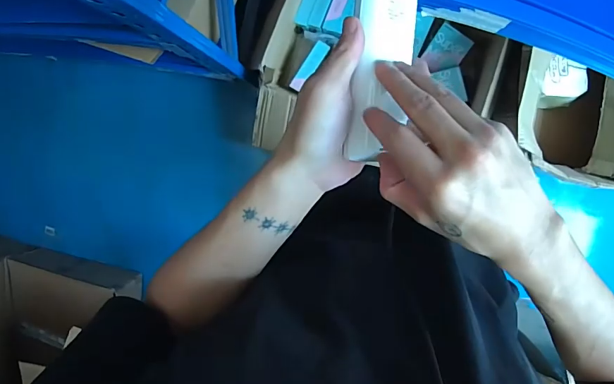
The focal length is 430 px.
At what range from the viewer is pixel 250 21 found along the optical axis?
4.129 feet

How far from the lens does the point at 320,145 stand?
0.921 ft

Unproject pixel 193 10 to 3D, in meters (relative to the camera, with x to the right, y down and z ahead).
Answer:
(-0.280, -0.453, 0.987)

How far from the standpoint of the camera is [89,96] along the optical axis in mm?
1378

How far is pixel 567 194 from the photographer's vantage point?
133.7cm

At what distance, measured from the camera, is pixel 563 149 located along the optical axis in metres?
1.198

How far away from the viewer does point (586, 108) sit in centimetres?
112.0

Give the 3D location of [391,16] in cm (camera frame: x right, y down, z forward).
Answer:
(5.9, -12.4, 28.4)

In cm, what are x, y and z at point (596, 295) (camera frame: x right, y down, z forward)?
(21.5, 7.4, 26.3)

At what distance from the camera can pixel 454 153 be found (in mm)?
235

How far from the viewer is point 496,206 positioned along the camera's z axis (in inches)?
9.24

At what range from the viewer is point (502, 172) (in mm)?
232
